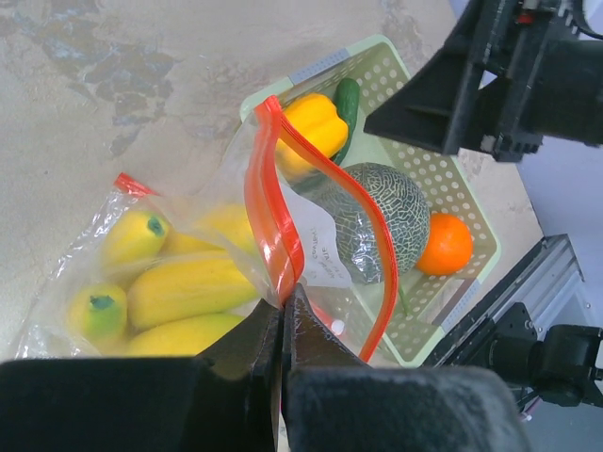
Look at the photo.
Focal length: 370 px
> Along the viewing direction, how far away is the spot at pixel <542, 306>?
Its depth is about 0.601 m.
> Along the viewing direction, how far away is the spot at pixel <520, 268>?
Its depth is about 0.603 m.
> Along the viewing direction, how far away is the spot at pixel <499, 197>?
Its depth is about 0.598 m.
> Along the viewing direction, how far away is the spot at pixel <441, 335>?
Its depth is about 0.373 m.
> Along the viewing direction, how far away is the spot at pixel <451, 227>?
Its depth is about 0.422 m.
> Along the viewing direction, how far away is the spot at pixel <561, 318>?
Its depth is about 0.634 m.
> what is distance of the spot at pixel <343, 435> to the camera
The depth is 0.029 m.
